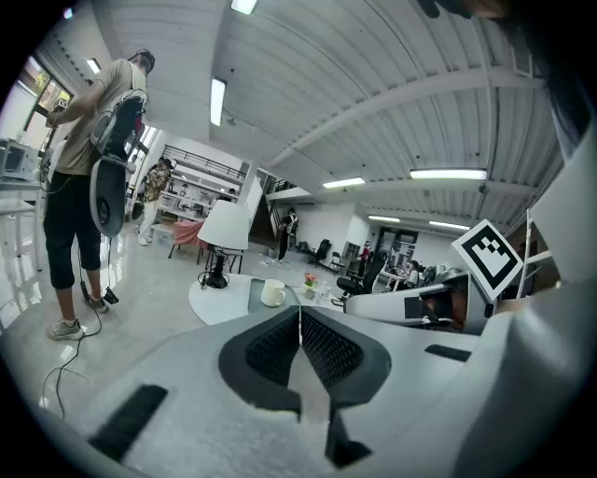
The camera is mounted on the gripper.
is the camera less than 0.8 m away from the cup at (273, 293)
Answer:
yes
How far off is the surface at (426, 224) from whoever took this picture?
Answer:
3.91 m
Depth estimate for the surface at (336, 227), please.
Answer:
5.09 m
I want to know how far the surface at (381, 137) is from the camera.
Answer:
1.79 m
